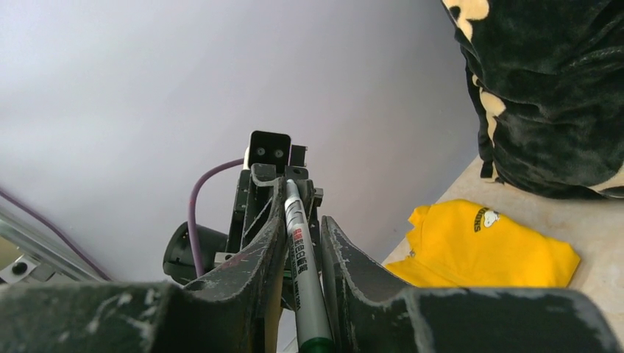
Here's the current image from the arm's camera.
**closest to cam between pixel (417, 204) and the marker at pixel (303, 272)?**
Should be the marker at pixel (303, 272).

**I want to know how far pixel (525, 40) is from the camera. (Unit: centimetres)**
It's 37cm away.

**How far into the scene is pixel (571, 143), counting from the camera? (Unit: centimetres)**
Maybe 38cm.

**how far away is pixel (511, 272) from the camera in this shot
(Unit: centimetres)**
The camera is 43cm from pixel (511, 272).

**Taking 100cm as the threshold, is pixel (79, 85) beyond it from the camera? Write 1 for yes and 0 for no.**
0

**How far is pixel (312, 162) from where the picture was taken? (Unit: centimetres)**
The depth is 70cm.

